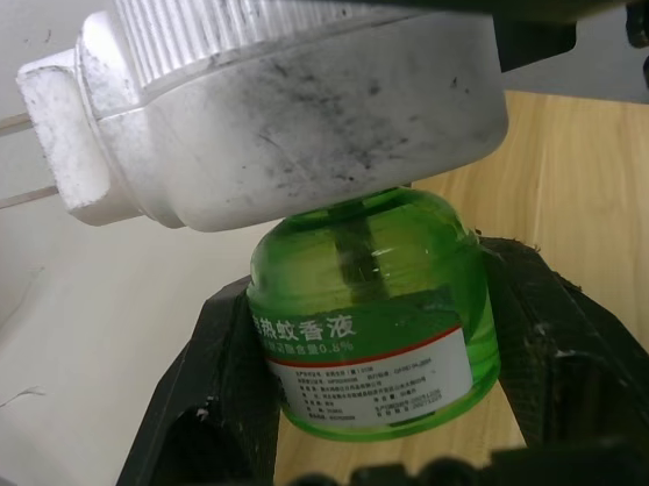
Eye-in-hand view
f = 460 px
When point <626, 355> and point <41, 265> are compared by camera distance, the farther is point <41, 265>.
Of the two, point <430, 234> and point <70, 297>, the one nearest the camera is point <430, 234>.
As the crow flies, point <70, 297> to point <287, 156> is 7 inches.
